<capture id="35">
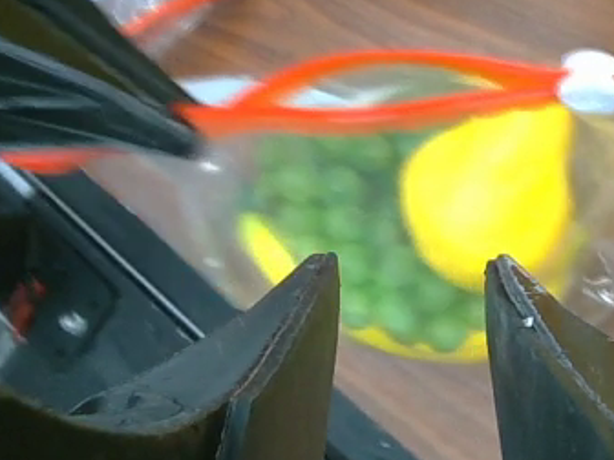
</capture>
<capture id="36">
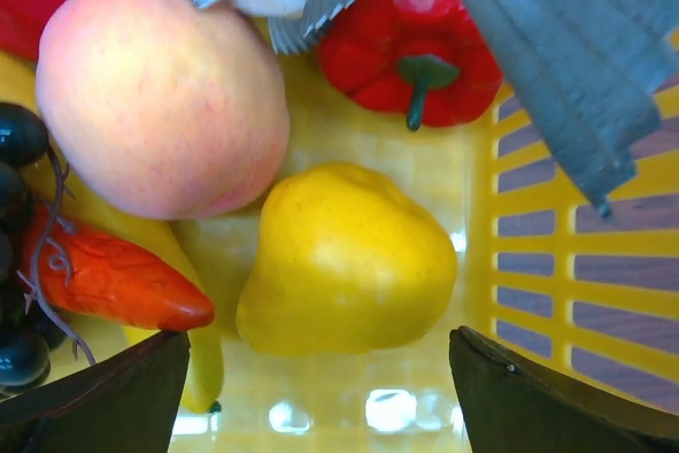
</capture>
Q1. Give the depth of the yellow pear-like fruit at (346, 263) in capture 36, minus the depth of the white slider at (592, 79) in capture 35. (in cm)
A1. -3.4 cm

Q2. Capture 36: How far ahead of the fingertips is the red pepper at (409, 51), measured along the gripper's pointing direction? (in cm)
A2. Around 7.3 cm

